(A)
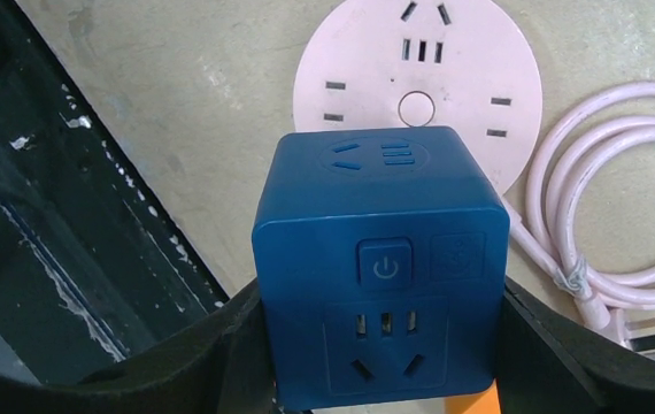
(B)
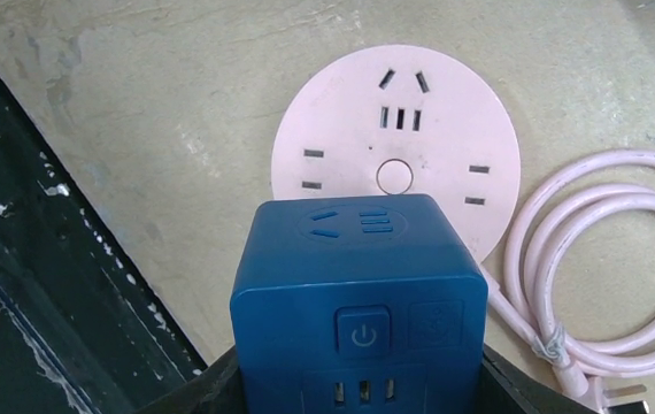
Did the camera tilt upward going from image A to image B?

Yes.

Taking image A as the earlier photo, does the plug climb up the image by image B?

No.

